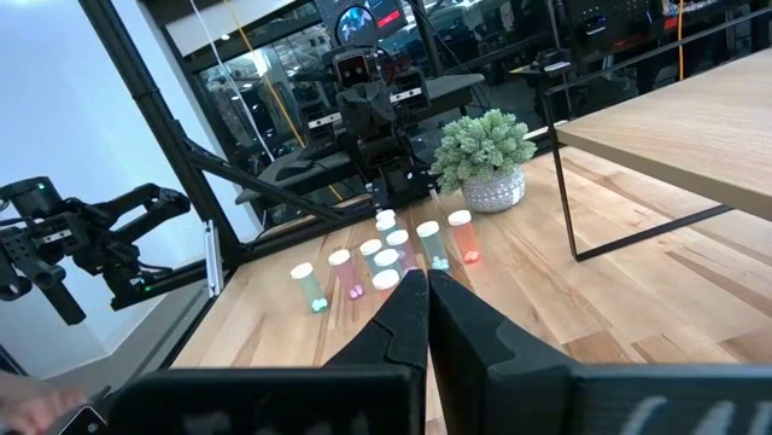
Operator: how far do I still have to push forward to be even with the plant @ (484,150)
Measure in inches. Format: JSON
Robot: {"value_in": 16.9}
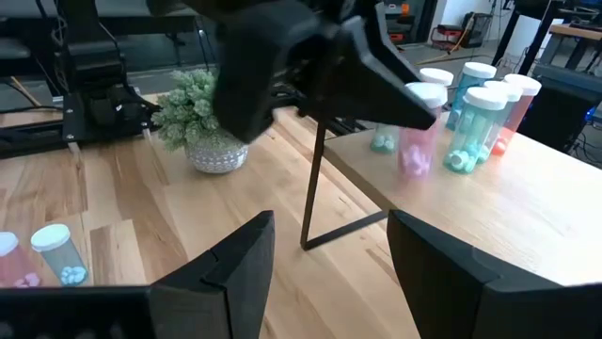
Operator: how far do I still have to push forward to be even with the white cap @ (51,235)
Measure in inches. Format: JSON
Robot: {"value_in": 5.3}
